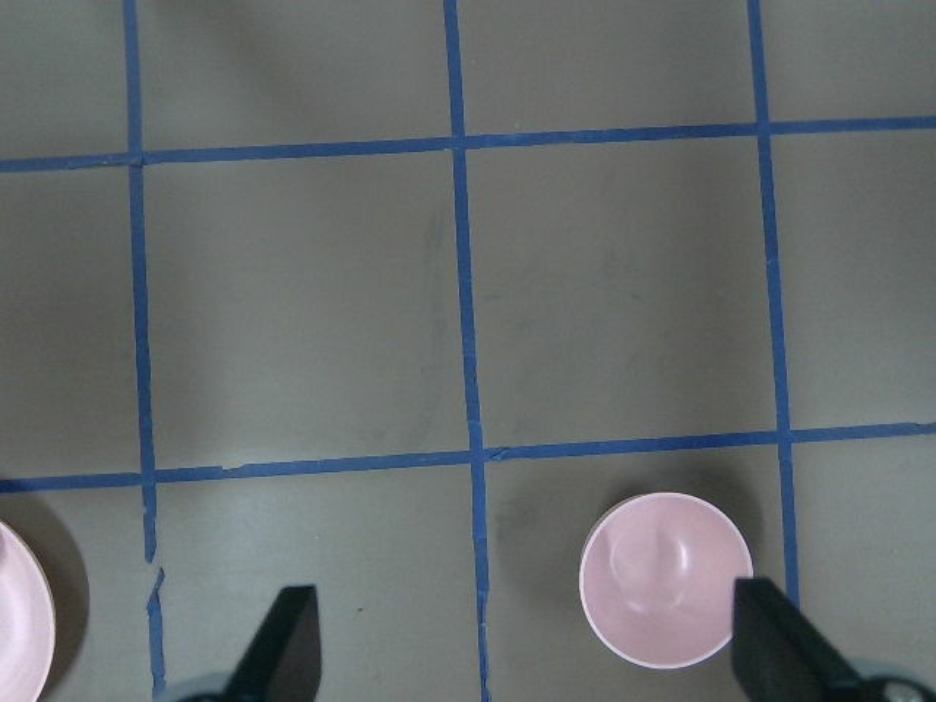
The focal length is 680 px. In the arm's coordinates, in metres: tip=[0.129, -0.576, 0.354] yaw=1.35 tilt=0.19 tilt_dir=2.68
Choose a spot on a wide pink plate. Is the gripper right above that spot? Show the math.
Wide pink plate: at (664, 556)
Spot straight below the gripper: (472, 466)
Offset right in the image ≈ 0.142 m
Offset up in the image ≈ -0.070 m
Image right, in the arm's axes = (cos(yaw), sin(yaw)) = (cos(1.35), sin(1.35)) = (0.219, 0.976)
Image up, in the arm's axes = (-sin(yaw), cos(yaw)) = (-0.976, 0.219)
Move = offset right * image right + offset up * image up = 0.142 * (0.219, 0.976) + (-0.070) * (-0.976, 0.219) = (0.099, 0.123) m
Target = tip + move = (0.129, -0.576) + (0.099, 0.123) = (0.228, -0.453) m
Length of the move = sqrt(0.099^2 + 0.123^2) = 0.158 m
Lined up (within 0.02 m)? 0.158 >= 0.02, so no
